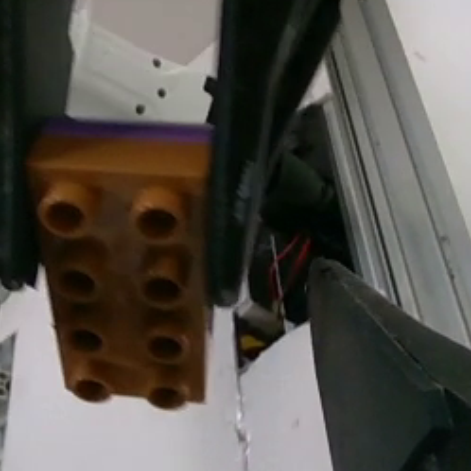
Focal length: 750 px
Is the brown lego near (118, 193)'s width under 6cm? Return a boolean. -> True
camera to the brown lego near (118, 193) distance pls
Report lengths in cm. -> 12.5cm.
